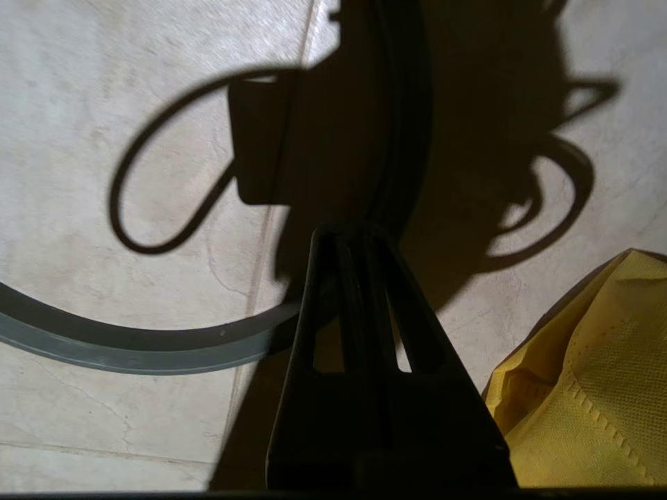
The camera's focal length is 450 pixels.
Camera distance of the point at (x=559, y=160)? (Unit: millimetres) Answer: 206 mm
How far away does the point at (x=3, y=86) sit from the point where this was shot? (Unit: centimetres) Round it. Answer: 17 cm
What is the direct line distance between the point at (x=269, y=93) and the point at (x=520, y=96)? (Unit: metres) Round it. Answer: 0.10 m
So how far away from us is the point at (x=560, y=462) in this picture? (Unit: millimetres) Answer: 220 mm
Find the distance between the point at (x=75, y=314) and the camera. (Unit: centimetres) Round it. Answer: 23 cm
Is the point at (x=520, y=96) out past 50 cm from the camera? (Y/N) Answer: N
